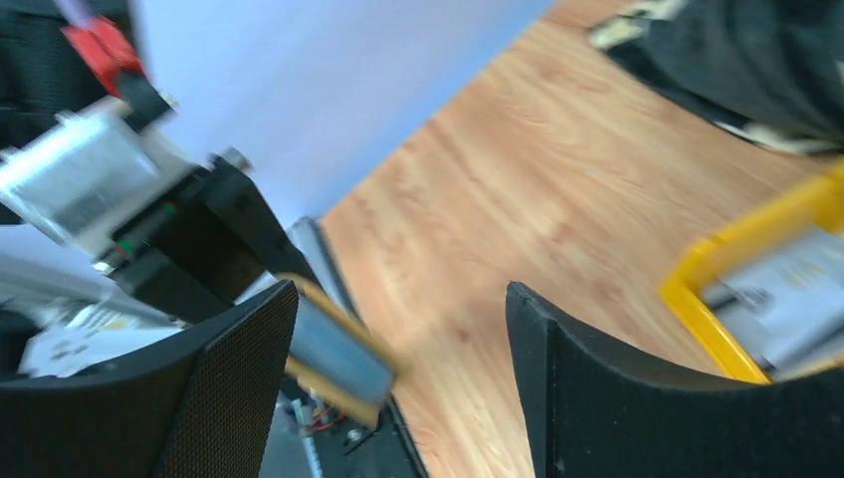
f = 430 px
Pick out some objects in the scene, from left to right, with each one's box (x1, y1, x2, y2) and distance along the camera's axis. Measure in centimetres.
- dark gray cloth: [0, 0, 132, 148]; 18.6 cm
- dark gray cloth: [590, 0, 844, 153]; 33.3 cm
- yellow plastic bin: [660, 163, 844, 383]; 33.5 cm

